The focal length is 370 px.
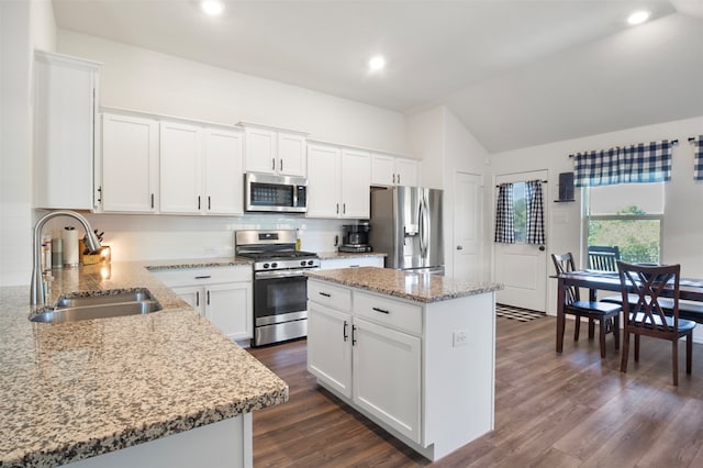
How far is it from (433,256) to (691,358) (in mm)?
2635

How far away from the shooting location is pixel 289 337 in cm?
389

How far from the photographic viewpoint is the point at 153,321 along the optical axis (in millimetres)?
1287

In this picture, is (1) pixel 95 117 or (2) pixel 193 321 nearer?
(2) pixel 193 321

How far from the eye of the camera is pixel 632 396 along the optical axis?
105 inches

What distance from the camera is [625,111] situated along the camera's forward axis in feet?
13.7

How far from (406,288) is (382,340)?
34 cm

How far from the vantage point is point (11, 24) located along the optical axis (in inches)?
81.0

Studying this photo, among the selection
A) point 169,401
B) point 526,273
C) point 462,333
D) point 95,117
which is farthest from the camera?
point 526,273

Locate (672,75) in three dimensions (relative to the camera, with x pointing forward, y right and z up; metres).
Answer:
(3.63, 3.17, 1.57)

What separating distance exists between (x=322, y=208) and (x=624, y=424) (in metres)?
3.34

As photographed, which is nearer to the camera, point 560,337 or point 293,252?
point 560,337

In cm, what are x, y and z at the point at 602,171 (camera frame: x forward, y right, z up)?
(453, 309, 76)

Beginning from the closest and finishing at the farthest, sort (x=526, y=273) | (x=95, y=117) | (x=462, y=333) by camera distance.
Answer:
1. (x=462, y=333)
2. (x=95, y=117)
3. (x=526, y=273)

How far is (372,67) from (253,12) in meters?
1.46

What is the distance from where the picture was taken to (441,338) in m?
1.94

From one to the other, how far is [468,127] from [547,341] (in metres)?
3.12

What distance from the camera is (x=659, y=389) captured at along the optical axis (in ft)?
9.11

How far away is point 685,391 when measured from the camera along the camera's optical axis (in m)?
2.74

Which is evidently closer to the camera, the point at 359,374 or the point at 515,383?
the point at 359,374

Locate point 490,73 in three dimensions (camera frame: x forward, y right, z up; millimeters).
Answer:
(4277, 1617, 1872)

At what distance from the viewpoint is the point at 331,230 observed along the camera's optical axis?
4871 mm

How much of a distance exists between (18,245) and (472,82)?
4.64 meters
